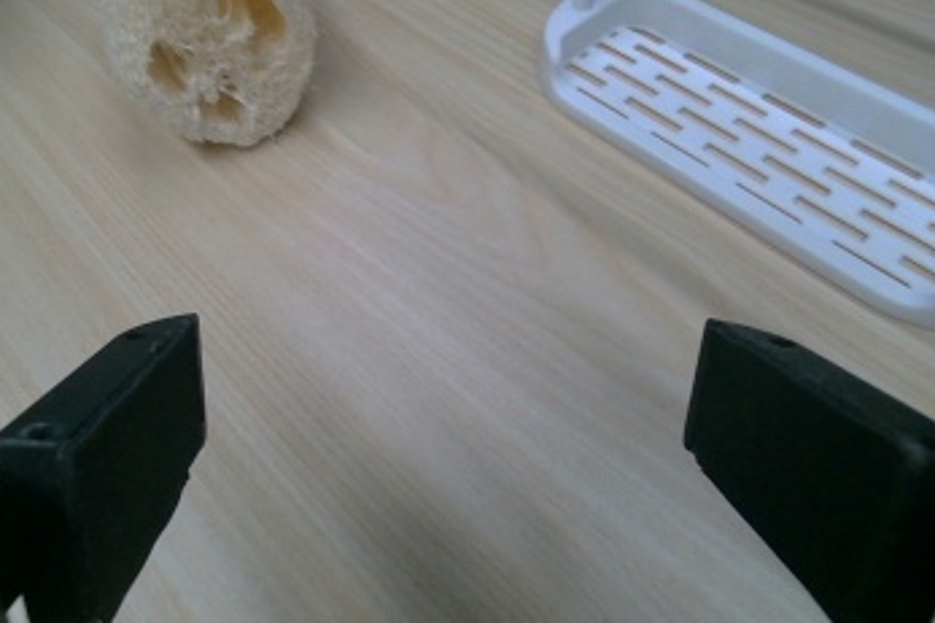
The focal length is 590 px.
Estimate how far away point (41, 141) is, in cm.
21.1
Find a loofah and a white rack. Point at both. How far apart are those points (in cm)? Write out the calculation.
Loofah: pixel (208, 57), depth: about 17.8 cm
White rack: pixel (763, 125), depth: about 19.8 cm
Gap in the image plane: about 18.3 cm
Depth gap = 19.8 - 17.8 = 2.0 cm
Total distance = sqrt(gap in the image plane^2 + depth gap^2) = sqrt(18.3^2 + 2.0^2) = 18.4 cm
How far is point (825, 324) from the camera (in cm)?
16.0
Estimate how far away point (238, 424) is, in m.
0.152
